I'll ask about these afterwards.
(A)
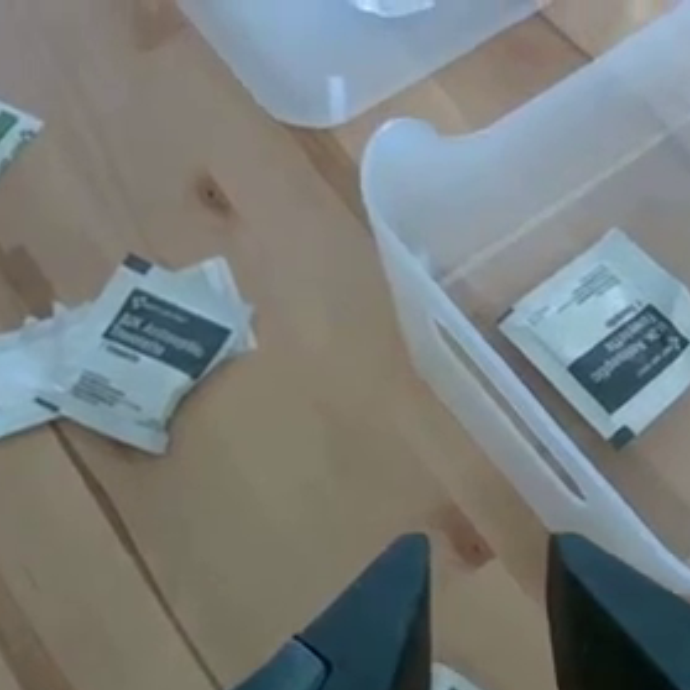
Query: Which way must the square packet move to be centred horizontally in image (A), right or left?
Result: left
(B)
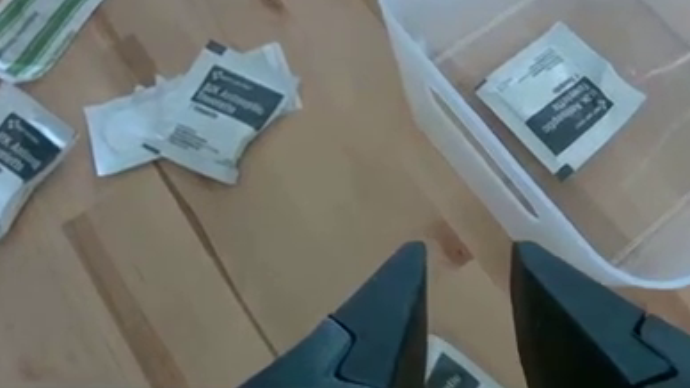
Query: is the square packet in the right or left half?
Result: right
